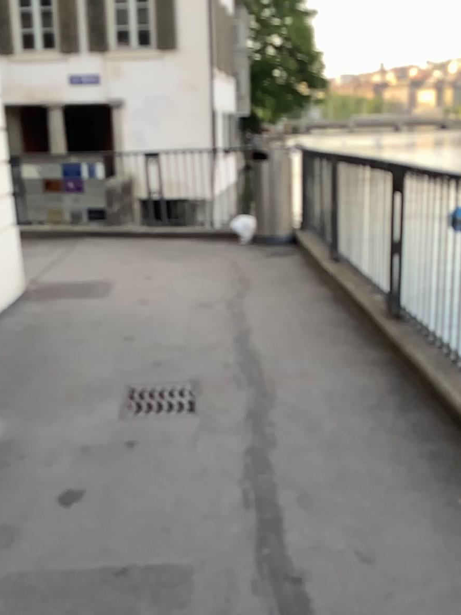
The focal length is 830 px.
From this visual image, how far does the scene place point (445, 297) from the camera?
4314mm

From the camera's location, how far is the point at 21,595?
2.53 metres

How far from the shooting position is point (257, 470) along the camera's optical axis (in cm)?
341

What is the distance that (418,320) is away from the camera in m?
4.87

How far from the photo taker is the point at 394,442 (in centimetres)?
366

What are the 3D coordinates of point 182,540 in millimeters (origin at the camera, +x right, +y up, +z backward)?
(-167, -813, -2848)

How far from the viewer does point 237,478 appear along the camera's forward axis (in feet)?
11.0

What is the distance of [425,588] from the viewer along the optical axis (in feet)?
8.13

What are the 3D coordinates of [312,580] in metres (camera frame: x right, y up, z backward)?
(0.26, -0.85, -2.55)

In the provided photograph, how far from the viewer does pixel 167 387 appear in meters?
4.61

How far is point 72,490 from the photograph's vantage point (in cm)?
330
